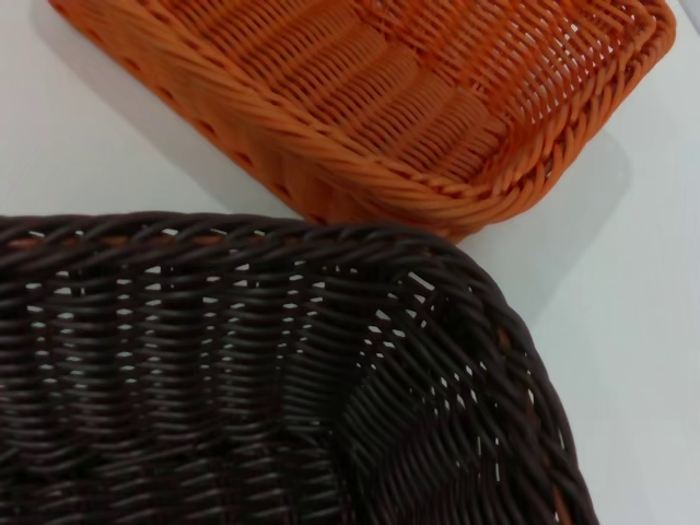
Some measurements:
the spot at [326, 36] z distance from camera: 36 centimetres
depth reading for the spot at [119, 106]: 31 centimetres
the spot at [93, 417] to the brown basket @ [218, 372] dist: 4 centimetres
